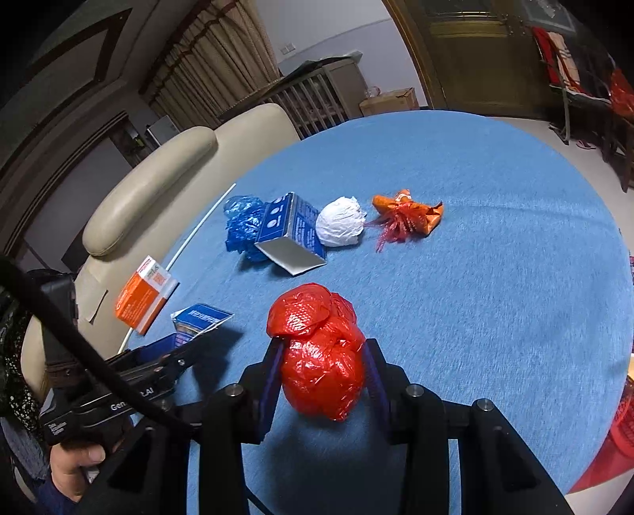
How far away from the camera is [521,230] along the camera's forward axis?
0.166 meters

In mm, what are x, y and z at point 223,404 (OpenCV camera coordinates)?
(-31, 40, 66)

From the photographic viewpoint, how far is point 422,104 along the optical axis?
1.770m

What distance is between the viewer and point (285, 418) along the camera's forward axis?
16.9cm

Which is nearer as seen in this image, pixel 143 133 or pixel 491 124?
pixel 491 124

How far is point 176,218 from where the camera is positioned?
0.596m

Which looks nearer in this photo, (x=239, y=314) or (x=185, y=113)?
(x=239, y=314)

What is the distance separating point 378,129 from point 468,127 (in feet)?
0.678

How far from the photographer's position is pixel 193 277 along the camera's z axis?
0.395 meters

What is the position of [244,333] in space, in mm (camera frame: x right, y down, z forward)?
(-80, 59, 248)

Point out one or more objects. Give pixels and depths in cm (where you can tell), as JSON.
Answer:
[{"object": "red basket", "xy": [623, 422]}, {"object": "balled red plastic bag", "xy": [317, 349], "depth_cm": 11.0}]

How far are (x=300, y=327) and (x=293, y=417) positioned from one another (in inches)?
3.94

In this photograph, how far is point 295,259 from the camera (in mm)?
246

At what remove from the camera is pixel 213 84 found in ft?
7.317

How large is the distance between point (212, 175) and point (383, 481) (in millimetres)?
798

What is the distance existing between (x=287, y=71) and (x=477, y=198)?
2862 millimetres

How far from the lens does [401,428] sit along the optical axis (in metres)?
0.060

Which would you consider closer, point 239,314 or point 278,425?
point 278,425
